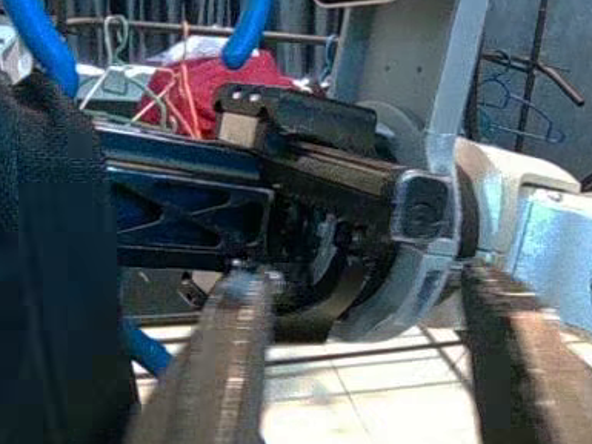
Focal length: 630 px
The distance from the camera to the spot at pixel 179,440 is 71 millimetres.
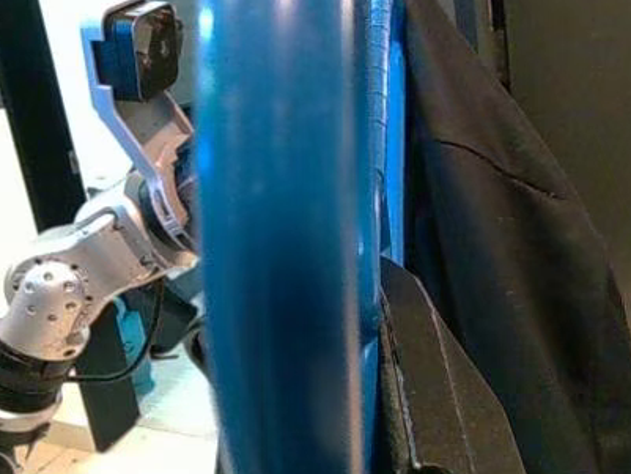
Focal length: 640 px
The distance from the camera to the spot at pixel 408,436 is 68 millimetres.
